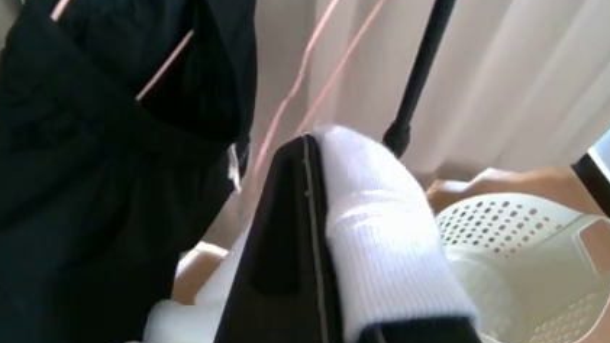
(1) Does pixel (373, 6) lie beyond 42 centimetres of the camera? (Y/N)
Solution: Y
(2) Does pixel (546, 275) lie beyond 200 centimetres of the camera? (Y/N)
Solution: N
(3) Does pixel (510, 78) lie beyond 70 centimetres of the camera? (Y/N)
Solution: Y
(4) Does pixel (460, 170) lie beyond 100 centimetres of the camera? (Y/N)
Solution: Y
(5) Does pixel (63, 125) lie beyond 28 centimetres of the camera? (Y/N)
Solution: Y
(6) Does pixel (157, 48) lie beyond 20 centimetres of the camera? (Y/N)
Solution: Y
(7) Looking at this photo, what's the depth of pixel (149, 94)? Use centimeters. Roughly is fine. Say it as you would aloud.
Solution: forty-five centimetres
